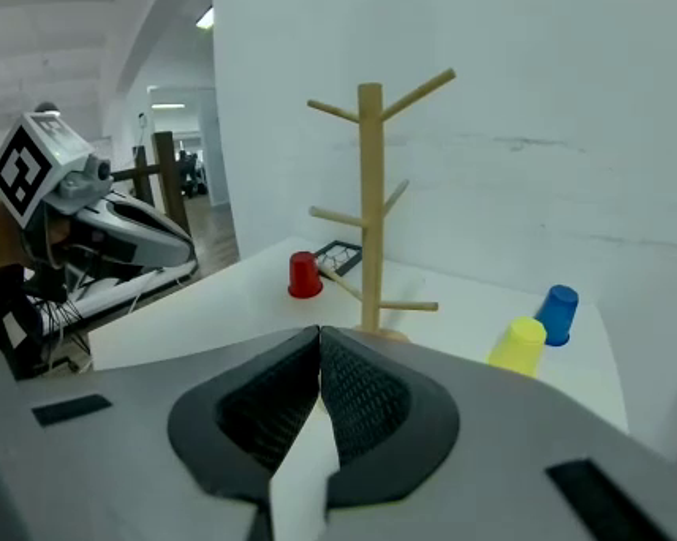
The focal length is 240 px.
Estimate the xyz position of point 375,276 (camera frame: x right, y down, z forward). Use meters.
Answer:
(0.038, 0.006, 0.248)

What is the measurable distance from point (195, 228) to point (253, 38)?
3287 mm

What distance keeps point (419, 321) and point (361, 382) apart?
0.35 meters

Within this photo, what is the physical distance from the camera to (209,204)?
4.35m

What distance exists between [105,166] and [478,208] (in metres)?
0.57

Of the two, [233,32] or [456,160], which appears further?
[233,32]

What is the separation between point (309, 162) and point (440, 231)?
393 mm

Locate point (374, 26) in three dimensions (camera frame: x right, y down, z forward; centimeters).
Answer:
(8.8, -51.1, 34.2)

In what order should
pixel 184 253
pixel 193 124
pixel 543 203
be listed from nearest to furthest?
1. pixel 184 253
2. pixel 543 203
3. pixel 193 124

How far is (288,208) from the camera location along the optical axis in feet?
2.44

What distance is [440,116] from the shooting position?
14.95 inches

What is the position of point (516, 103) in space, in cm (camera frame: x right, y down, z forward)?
(31.8, -26.7, 29.5)

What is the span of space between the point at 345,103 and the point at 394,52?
0.16 metres

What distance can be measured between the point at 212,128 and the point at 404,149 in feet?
15.32

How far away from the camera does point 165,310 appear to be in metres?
0.44

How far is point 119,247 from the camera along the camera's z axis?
16.0 centimetres

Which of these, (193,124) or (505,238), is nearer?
(505,238)

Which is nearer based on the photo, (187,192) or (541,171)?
(541,171)

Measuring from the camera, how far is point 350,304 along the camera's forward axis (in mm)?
465

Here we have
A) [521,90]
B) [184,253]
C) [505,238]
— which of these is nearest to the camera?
[184,253]

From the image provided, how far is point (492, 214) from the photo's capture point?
0.41 metres

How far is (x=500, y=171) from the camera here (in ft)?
1.21

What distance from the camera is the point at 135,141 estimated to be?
269.9 centimetres
